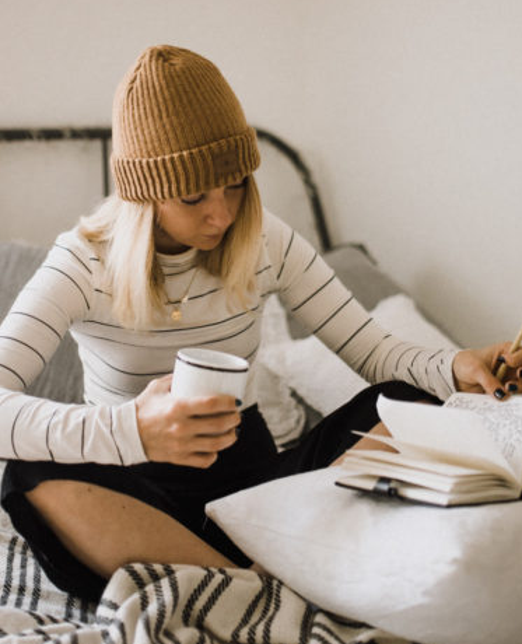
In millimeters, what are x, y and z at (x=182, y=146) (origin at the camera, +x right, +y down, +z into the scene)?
(-110, -246, 1000)

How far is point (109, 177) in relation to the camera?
212 cm

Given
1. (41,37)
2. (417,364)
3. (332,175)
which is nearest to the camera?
(417,364)

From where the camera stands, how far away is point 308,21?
2288mm

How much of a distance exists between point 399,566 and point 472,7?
1.32 metres

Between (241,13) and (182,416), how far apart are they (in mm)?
1740

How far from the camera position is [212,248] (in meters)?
1.12

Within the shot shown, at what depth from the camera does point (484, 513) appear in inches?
30.0

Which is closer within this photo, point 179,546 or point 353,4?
point 179,546

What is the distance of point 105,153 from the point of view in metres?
2.10

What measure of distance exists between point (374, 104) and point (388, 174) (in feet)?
0.68

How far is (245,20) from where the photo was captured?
2.21 m

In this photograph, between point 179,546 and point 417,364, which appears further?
point 417,364

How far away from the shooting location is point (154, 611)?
82 centimetres

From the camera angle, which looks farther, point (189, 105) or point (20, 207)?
point (20, 207)

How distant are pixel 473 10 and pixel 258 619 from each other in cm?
137

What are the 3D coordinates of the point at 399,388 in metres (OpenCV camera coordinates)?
(0.20, 0.10, 1.07)

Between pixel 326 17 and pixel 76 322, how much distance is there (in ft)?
4.95

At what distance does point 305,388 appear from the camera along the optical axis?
1604mm

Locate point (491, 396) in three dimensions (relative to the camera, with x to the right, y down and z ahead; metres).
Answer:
(0.32, 0.10, 1.01)

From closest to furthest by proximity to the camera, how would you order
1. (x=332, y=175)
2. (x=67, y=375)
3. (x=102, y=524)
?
1. (x=102, y=524)
2. (x=67, y=375)
3. (x=332, y=175)

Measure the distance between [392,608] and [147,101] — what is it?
71 centimetres

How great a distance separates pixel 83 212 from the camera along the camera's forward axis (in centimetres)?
213
